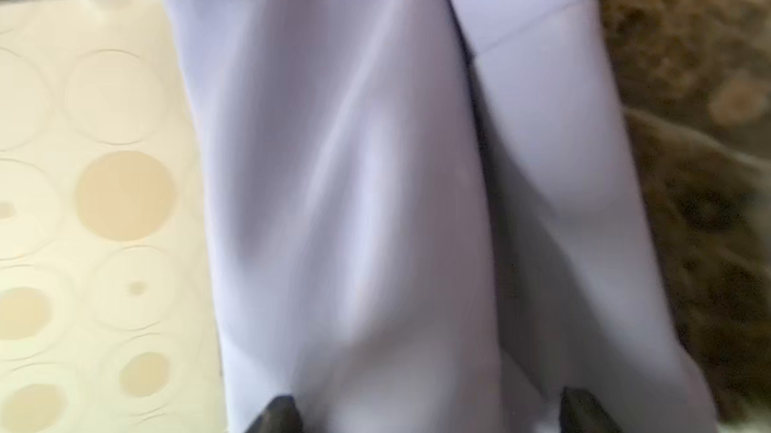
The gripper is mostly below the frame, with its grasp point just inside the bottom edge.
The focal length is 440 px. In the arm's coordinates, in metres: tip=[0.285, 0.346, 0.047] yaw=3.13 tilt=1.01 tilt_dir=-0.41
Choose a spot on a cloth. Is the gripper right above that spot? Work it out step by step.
Cloth: pixel (436, 280)
Spot straight below the gripper: (433, 417)
Offset right in the picture: about 0.005 m
Offset up in the picture: about 0.030 m
Picture right, in the arm's axes = (cos(yaw), sin(yaw)) = (cos(3.13), sin(3.13)) = (-1.000, 0.012)
Picture up, in the arm's axes = (-sin(yaw), cos(yaw)) = (-0.012, -1.000)
Move = offset right * picture right + offset up * picture up = 0.005 * (-1.000, 0.012) + 0.030 * (-0.012, -1.000) = (-0.005, -0.030) m
Goal = tip + move = (0.285, 0.346) + (-0.005, -0.030) = (0.280, 0.316) m
Distance to move = sqrt((-0.005)^2 + (-0.030)^2) = 0.030 m
Lined up (within 0.02 m)? 0.030 >= 0.02, so no
